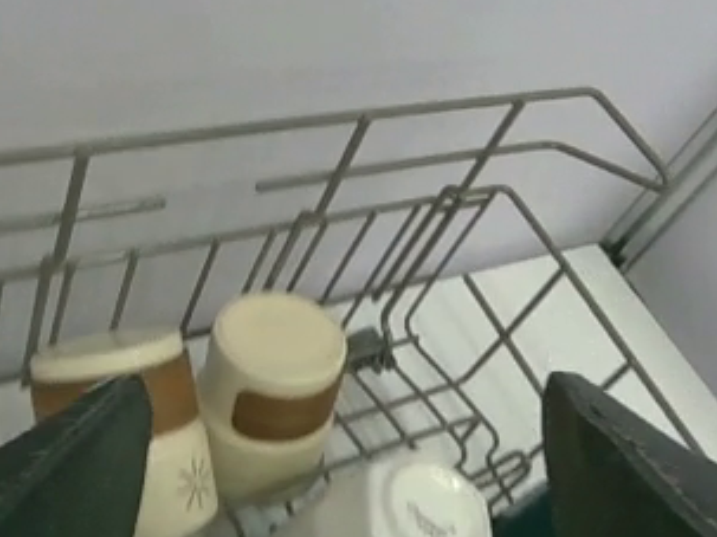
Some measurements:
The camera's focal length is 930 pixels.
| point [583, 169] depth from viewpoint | 27.5 inches |
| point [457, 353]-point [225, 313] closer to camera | point [225, 313] |
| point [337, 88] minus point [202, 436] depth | 2.8 inches |
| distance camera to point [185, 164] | 18.0 inches |
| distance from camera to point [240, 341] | 16.8 inches |
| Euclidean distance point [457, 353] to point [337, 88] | 9.9 inches |
